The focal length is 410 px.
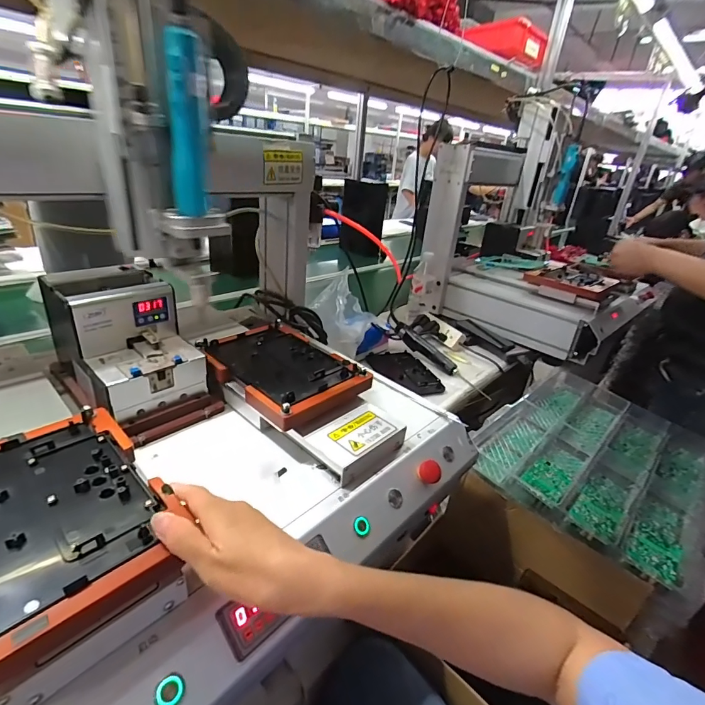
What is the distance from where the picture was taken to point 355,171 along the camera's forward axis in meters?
1.973

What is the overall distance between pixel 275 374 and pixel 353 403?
113mm

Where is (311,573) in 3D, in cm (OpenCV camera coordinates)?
(-2.9, 15.7, 28.8)

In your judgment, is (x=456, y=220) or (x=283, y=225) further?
(x=456, y=220)

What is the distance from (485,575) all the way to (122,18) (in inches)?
36.36

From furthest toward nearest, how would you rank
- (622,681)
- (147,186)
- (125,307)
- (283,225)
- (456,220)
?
(456,220)
(283,225)
(125,307)
(147,186)
(622,681)

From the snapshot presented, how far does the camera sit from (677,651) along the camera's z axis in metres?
1.059

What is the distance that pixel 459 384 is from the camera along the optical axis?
959 mm

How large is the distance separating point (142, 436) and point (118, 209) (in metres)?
0.271

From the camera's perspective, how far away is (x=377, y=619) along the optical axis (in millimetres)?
307

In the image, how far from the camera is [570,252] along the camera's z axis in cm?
143.4

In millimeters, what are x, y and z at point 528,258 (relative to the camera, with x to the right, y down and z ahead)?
(536, -286, 1237)

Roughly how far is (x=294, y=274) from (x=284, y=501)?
465 mm

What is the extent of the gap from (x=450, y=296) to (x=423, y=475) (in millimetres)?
825

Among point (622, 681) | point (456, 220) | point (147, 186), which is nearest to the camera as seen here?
point (622, 681)

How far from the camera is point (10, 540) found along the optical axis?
29.5 centimetres

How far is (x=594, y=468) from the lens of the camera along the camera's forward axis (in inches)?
29.20

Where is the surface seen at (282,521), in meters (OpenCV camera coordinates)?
(-0.071, 0.172, 0.414)

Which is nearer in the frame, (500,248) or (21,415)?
(21,415)

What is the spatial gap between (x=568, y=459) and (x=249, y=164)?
2.652 ft

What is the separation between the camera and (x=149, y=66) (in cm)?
39.8

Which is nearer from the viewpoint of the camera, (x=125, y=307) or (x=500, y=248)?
(x=125, y=307)

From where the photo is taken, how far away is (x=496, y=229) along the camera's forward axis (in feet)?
4.384
